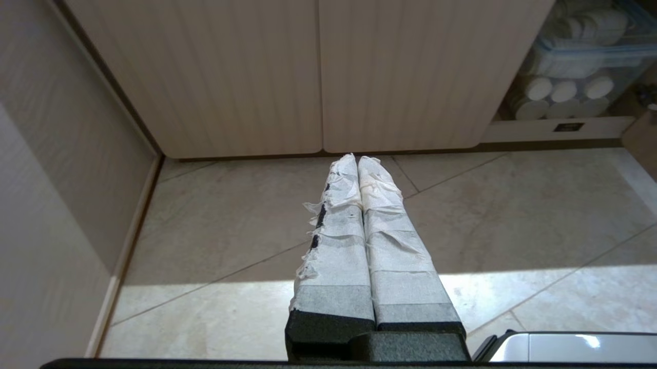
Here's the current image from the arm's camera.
How far away does the point at (x=198, y=177) sit from the point where this was shot in cm? Spell it out.
ninety-five centimetres
what is distance of the point at (x=374, y=57) to the camera
I need it in cm. Spell it out.
sixty-seven centimetres
Compute the depth of the point at (x=611, y=21) in camera coordinates. I need it in cm. Spell it out.
eighty-four centimetres
Looking at this photo, is the point at (x=57, y=251) or the point at (x=530, y=184) farther from where the picture was taken?
the point at (x=530, y=184)
Depth to the point at (x=189, y=135), please. I need it in cm. Spell it out.
eighty-four centimetres
need distance the point at (x=57, y=251) to the point at (x=611, y=21)
I need it in cm. Spell it out.
one hundred thirty-five centimetres
distance camera the point at (x=122, y=184)
I need it in cm. Spell it out.
eighty-one centimetres
